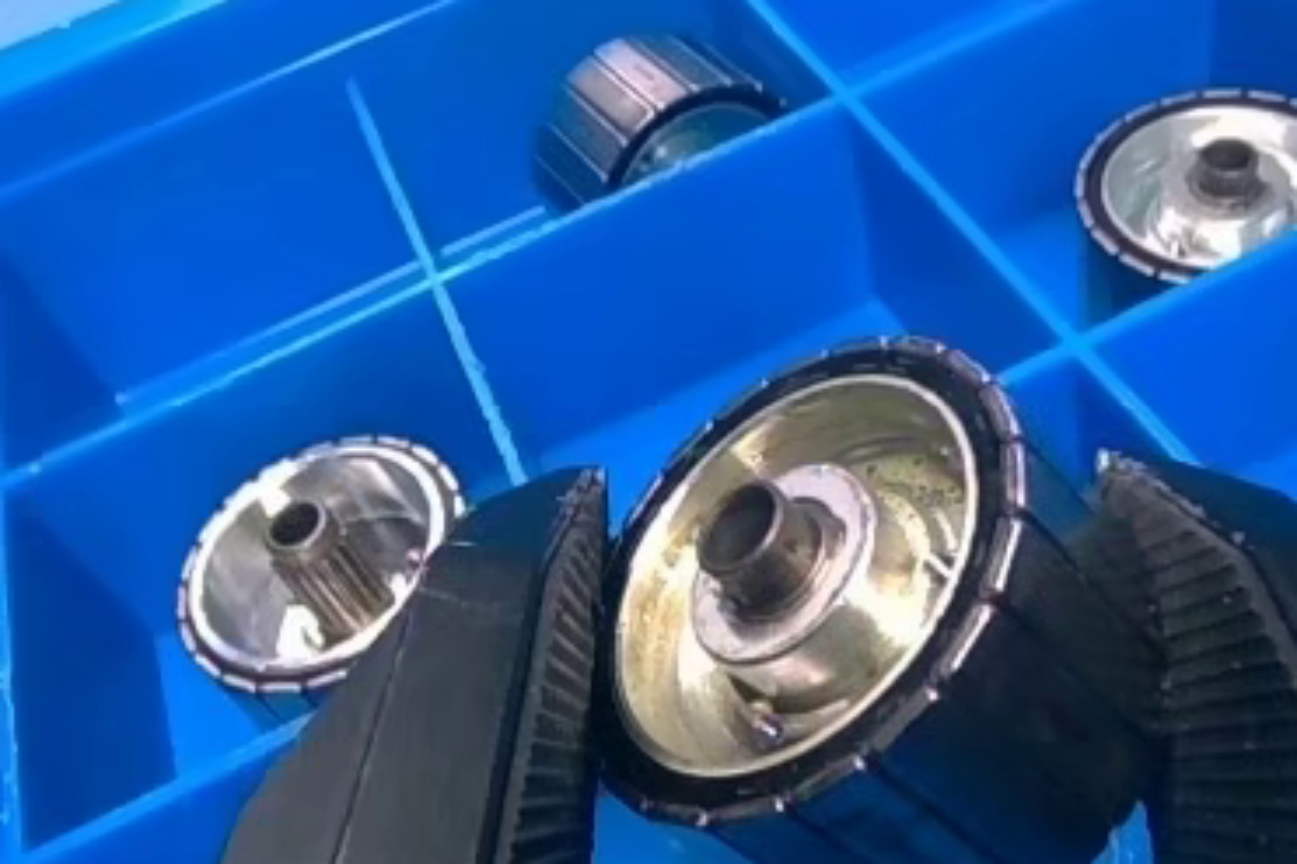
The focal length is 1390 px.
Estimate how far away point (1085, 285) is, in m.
0.181
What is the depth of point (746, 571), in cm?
8.2
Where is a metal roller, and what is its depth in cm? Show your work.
Position in the image: (872, 680)
Endpoints: (657, 818), (1083, 511)
Size in the image = sqrt((1083 - 657)^2 + (818 - 511)^2) = 525 px
Real size: about 3.1 cm
Depth = focal length * real size / size in the image = 1390 * 3.1 / 525 = 8.2 cm
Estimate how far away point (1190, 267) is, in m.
0.163
